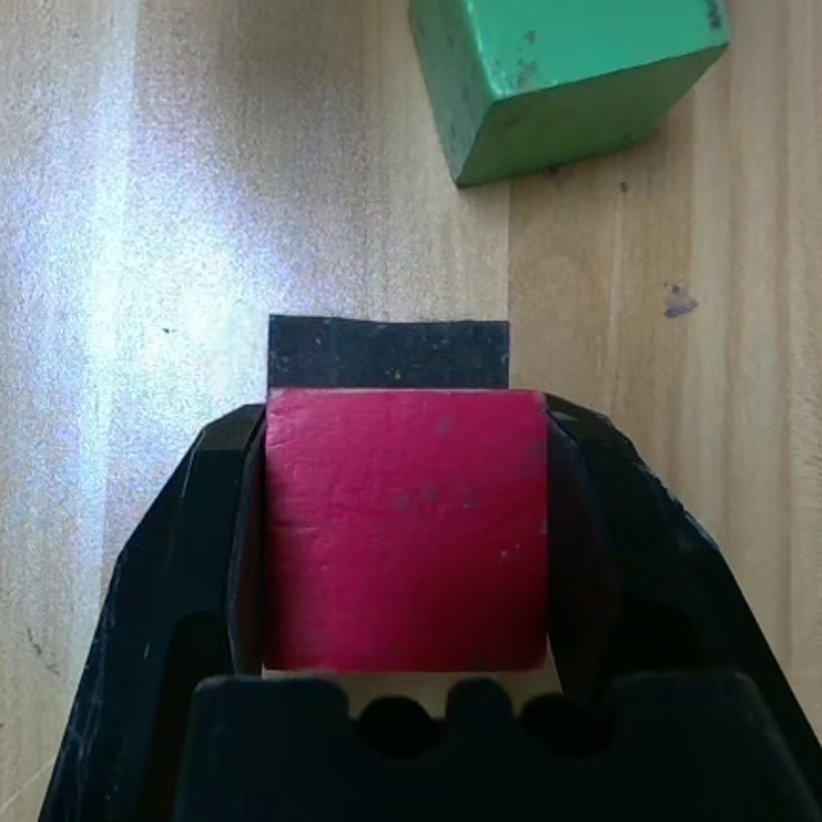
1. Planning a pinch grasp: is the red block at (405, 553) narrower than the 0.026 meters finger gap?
Nope
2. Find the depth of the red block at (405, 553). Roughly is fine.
About 0.11 meters
